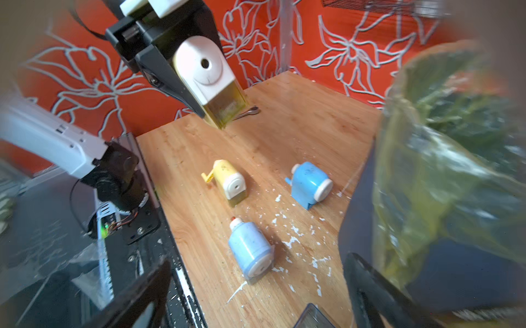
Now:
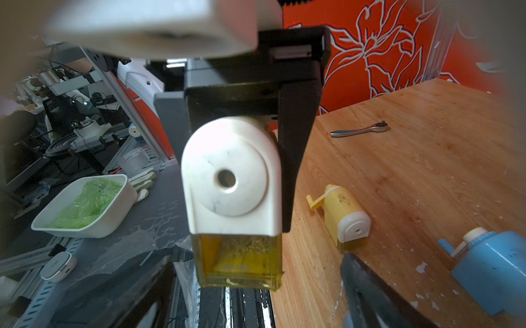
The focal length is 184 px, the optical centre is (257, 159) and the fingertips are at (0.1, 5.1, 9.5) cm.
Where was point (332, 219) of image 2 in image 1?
[220, 185]
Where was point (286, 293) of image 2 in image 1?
[194, 251]
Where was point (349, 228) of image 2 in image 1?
[230, 186]
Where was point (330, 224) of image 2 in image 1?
[221, 190]
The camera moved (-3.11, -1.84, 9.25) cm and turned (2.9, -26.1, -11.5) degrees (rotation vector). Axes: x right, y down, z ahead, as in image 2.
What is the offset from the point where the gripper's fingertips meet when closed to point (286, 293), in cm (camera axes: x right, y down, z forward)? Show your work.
In image 1: (194, 251)
Lens distortion: small
With the camera's turn undone = (194, 251) rotated by (-2.9, 26.1, 11.5) degrees = (262, 251)
Shift in y = 251 - 293 = -42 px
Pixels from centre = 251 - 159 = 92 px
Depth = (focal length * move down - pixels from centre * move ahead) / shift = (184 * (-1.84) - 92 * 9.25) / (-42) = (-338.56 - 851) / (-42) = -1189.56 / (-42) = 28.3 cm
Right of the camera: about 4.4 cm
Down from the camera: about 19.2 cm
From the fingertips = (right, down, depth) - fingertips = (4.4, 19.2, 28.3) - (0.1, 5.1, 9.5) = (4.3, 14.1, 18.8) cm
Would closing now pinch that exact spot? no
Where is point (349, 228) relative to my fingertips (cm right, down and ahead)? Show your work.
In image 1: (230, 186)
Lens distortion: small
With the camera's turn undone = (230, 186) rotated by (-2.9, 26.1, 11.5) degrees = (309, 199)
Shift in x = 309 - 349 = -40 px
Pixels from centre = 309 - 257 = 52 px
Depth = (focal length * move right - pixels from centre * move ahead) / shift = (184 * (-3.11) - 52 * 9.25) / (-40) = (-572.24 - 481) / (-40) = -1053.24 / (-40) = 26.3 cm
Right of the camera: about 13.1 cm
Down from the camera: about 9.1 cm
From the fingertips = (right, down, depth) - fingertips = (13.1, 9.1, 26.3) - (0.1, 5.1, 9.5) = (13.0, 4.0, 16.8) cm
Would closing now pinch that exact spot? no
